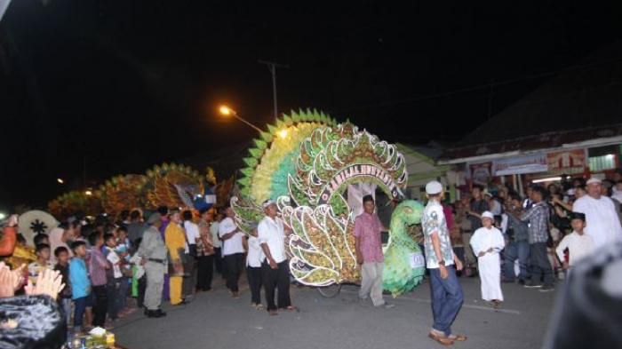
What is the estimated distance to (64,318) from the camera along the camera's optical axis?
2.25 m

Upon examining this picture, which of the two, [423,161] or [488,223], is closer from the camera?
[488,223]

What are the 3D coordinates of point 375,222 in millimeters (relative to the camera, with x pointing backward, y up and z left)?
(-8070, -797, -1070)

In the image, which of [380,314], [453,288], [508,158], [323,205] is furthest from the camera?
[508,158]

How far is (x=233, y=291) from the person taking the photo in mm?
9883

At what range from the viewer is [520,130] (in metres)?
16.1

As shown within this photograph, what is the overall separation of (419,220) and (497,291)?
1761 mm

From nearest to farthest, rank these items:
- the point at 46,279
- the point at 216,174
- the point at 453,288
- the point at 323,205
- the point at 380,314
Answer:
the point at 46,279, the point at 453,288, the point at 380,314, the point at 323,205, the point at 216,174

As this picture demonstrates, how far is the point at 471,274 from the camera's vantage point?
418 inches

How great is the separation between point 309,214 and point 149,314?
10.7ft

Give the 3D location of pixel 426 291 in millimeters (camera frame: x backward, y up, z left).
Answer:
(-9195, -2220, -2178)

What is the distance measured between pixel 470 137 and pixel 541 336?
41.7 feet

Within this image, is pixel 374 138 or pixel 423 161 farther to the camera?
pixel 423 161

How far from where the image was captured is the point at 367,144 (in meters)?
9.62

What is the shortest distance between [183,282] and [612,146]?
11820mm

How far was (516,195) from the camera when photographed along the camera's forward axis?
1055 cm

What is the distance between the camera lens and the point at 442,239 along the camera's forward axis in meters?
5.79

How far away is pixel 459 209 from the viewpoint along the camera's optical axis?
1109 centimetres

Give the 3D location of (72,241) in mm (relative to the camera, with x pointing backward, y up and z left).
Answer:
(-8680, -1191, 4263)

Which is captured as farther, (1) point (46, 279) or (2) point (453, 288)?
(2) point (453, 288)

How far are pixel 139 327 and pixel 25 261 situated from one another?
199 cm

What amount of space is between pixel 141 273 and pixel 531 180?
1199 cm

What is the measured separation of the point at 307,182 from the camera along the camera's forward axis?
8.95m
